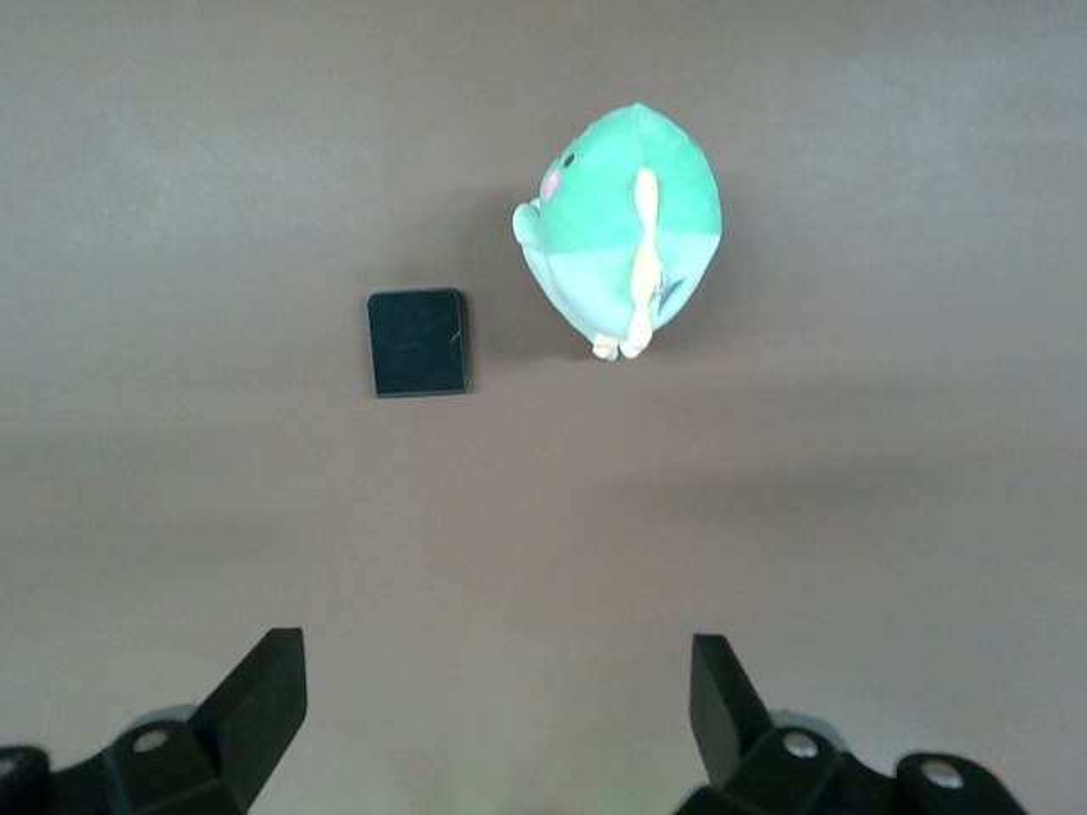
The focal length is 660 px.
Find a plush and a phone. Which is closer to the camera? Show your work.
Plush: at (625, 226), depth ≈ 34.1 cm
Phone: at (415, 343), depth ≈ 52.5 cm
Compare the depths: 34.1 < 52.5
Answer: plush
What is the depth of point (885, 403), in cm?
55.7
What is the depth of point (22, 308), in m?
0.511
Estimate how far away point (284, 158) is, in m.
0.494
